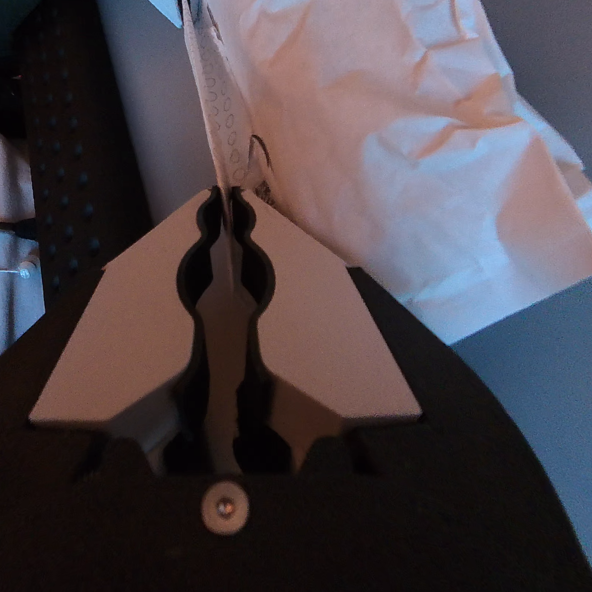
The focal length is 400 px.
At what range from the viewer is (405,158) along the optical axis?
0.089 m

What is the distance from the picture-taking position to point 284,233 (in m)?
0.107

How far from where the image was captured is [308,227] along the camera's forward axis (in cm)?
11.5

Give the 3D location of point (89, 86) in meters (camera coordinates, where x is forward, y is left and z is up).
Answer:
(0.213, 0.128, 0.129)

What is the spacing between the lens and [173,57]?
19.3cm

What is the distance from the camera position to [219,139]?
139 mm

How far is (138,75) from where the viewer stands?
21.1 centimetres

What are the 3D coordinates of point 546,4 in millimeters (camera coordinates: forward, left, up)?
(107, -65, 78)

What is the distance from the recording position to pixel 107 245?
0.189m

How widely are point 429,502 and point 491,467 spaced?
14 millimetres

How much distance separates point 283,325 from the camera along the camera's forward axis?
0.084 meters

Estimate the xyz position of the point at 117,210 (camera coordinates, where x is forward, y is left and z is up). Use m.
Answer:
(0.192, 0.094, 0.045)

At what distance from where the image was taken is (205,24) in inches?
6.05

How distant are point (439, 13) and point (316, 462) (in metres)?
0.093
